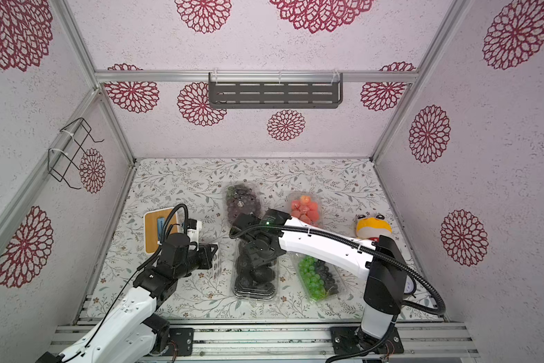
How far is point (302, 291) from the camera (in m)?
0.833
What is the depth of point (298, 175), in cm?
117.9
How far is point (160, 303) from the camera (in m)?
0.592
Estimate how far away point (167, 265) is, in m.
0.623
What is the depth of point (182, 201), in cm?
108.5
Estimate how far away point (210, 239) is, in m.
0.968
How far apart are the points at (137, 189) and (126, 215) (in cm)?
13.6
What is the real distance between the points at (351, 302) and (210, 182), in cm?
71.1
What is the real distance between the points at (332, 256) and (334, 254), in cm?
0.9
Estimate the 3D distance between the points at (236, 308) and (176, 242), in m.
0.343
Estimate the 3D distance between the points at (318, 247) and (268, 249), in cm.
12.5
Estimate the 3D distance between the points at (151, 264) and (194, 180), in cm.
55.5
